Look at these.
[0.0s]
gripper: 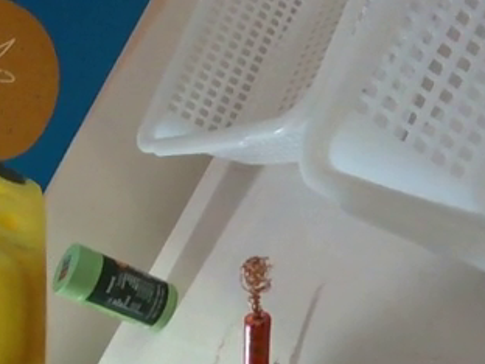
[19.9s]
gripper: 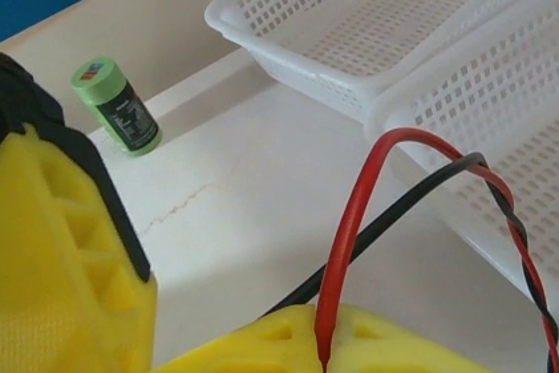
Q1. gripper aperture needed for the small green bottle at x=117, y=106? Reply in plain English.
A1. The width of the small green bottle at x=117, y=106 is 4.6 cm.

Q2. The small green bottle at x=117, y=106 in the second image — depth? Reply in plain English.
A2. From the lens, the small green bottle at x=117, y=106 in the second image is about 53.8 cm away.

